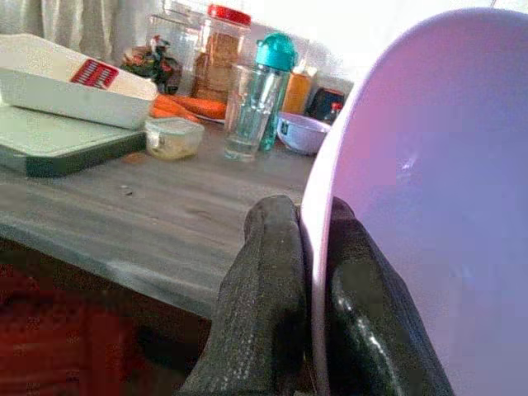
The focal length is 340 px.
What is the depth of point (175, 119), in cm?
51.2
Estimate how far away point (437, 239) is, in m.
0.139
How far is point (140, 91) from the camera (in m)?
0.514
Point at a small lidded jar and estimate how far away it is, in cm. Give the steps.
Pixel: (174, 137)
Edges: (145, 137), (201, 139)
Size in the image = √((201 - 145)² + (139 - 137)²) = 56 px
True size ≈ 7.9 cm
Depth = focal length × true size / size in the image = 340 × 7.9 / 56 = 48.0 cm
